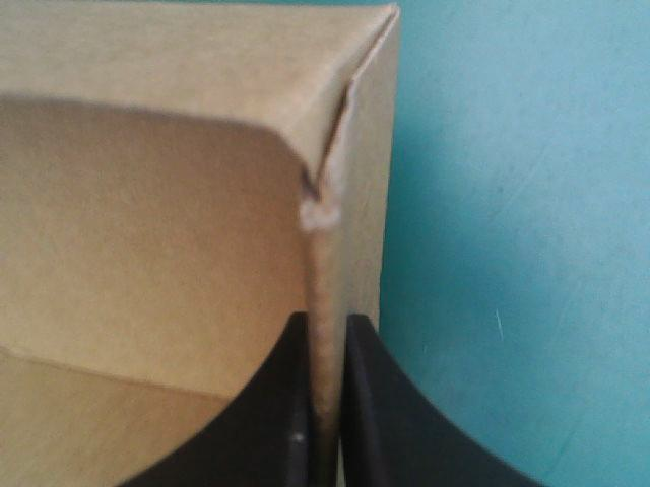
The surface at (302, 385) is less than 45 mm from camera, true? no
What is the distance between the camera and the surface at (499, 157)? approx. 20.6 cm
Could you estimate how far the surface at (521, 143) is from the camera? approx. 20.4 cm
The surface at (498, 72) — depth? approx. 20.6 cm
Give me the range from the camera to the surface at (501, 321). approx. 20.8 cm
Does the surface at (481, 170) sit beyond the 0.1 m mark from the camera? yes
